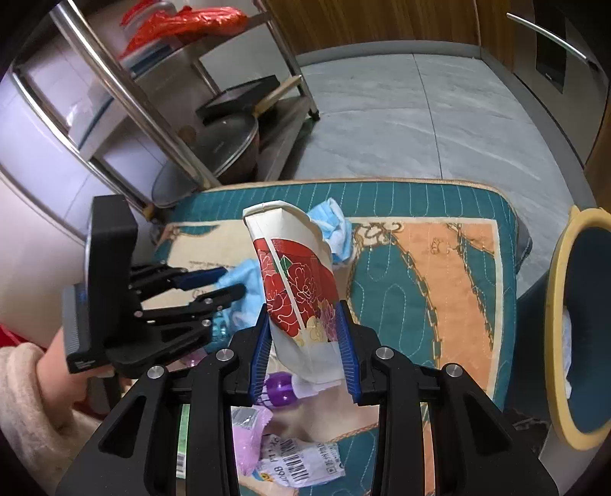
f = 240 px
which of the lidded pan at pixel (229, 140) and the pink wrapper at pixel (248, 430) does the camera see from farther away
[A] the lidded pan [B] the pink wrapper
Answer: A
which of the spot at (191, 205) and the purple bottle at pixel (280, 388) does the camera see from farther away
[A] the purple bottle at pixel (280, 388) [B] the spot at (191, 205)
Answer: B
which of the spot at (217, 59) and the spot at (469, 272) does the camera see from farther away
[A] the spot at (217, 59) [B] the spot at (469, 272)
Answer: A
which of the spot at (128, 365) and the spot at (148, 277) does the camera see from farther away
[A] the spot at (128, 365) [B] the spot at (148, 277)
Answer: B
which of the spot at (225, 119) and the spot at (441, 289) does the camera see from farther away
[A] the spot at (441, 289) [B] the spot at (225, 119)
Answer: B
